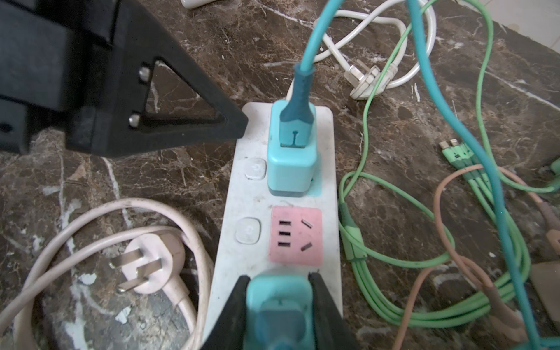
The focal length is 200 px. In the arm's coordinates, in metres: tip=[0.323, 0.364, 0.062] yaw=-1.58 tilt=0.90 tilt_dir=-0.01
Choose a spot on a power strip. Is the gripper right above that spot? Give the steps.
Power strip: at (242, 258)
Spot straight below the gripper: (277, 284)
Gap right in the image ≈ -0.022 m
Gap up in the image ≈ 0.013 m
Image right, in the arm's axes = (cos(yaw), sin(yaw)) = (cos(-1.58), sin(-1.58)) = (-0.009, -1.000)
Image up, in the arm's axes = (-sin(yaw), cos(yaw)) = (1.000, -0.009)
Move = gap right × image right + gap up × image up = -0.022 × (-0.009, -1.000) + 0.013 × (1.000, -0.009) = (0.013, 0.022) m
New position = tip + move = (0.323, 0.364) + (0.013, 0.022) = (0.336, 0.386) m
Length of the move = √(0.013² + 0.022²) = 0.026 m
Lined up (within 0.02 m)? 0.026 ≥ 0.02, so no
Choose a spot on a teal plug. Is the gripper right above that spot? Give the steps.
Teal plug: at (296, 114)
Spot straight below the gripper: (277, 284)
Gap right in the image ≈ 0.008 m
Gap up in the image ≈ 0.063 m
Image right, in the arm's axes = (cos(yaw), sin(yaw)) = (cos(-1.58), sin(-1.58)) = (-0.009, -1.000)
Image up, in the arm's axes = (-sin(yaw), cos(yaw)) = (1.000, -0.009)
Move = gap right × image right + gap up × image up = 0.008 × (-0.009, -1.000) + 0.063 × (1.000, -0.009) = (0.063, -0.009) m
New position = tip + move = (0.323, 0.364) + (0.063, -0.009) = (0.386, 0.355) m
Length of the move = √(0.063² + (-0.009)²) = 0.064 m
Lined up (within 0.02 m)? 0.064 ≥ 0.02, so no
